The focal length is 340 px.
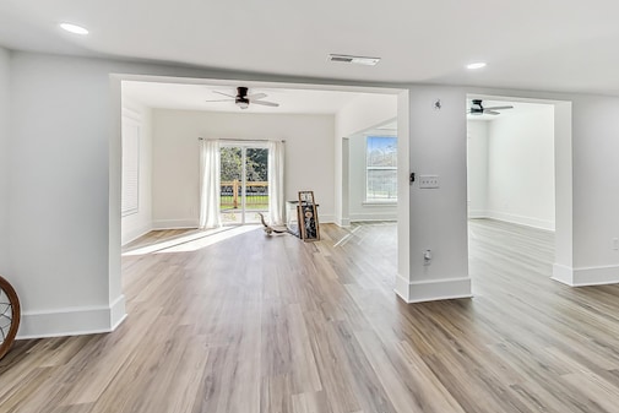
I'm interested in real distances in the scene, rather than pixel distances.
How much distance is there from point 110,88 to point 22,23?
652 millimetres

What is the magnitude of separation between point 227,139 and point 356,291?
5754mm

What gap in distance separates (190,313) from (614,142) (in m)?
4.99

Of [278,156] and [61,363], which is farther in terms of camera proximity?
[278,156]

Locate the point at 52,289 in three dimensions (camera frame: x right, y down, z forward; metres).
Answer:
(-1.98, 0.65, 2.77)

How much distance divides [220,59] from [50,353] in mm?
2451

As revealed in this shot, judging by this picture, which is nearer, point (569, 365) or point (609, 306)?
point (569, 365)

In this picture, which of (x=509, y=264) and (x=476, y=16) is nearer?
(x=476, y=16)

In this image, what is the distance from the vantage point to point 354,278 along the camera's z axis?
13.5 feet

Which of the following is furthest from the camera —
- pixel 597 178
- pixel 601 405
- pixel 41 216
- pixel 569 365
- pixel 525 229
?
pixel 525 229

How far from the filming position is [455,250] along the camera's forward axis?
11.1 feet

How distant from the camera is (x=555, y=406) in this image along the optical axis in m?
1.71

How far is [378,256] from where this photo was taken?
5.23m

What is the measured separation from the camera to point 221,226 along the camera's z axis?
27.2 ft

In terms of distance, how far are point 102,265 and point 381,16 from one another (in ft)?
8.95

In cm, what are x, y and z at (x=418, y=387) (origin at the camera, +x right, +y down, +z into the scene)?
(65, 107, 193)

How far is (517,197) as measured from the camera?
325 inches

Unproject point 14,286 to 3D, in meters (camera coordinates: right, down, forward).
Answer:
(-2.22, 0.61, 2.73)

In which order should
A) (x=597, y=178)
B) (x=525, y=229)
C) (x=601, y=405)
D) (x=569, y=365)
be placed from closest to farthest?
(x=601, y=405) → (x=569, y=365) → (x=597, y=178) → (x=525, y=229)

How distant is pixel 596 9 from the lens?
1745 mm

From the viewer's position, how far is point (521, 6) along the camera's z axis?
1755mm

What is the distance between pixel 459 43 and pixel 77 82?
2838 millimetres

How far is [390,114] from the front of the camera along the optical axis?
5035mm
